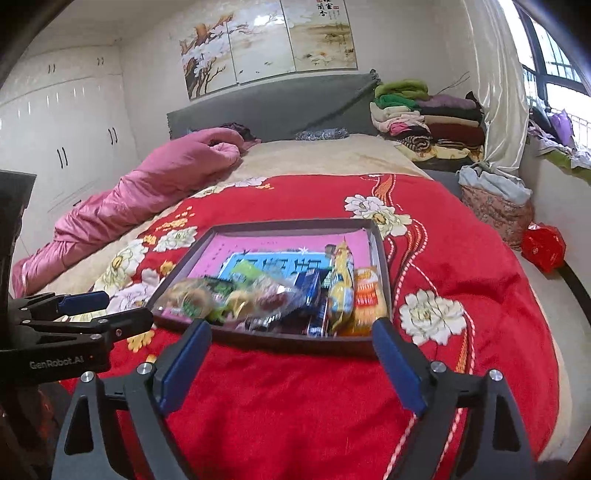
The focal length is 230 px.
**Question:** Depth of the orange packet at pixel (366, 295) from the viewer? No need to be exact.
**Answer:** It's about 22cm away.

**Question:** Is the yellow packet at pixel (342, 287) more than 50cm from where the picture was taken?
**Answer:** nope

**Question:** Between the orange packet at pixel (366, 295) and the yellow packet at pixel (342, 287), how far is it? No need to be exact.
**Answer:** Just about 3cm.

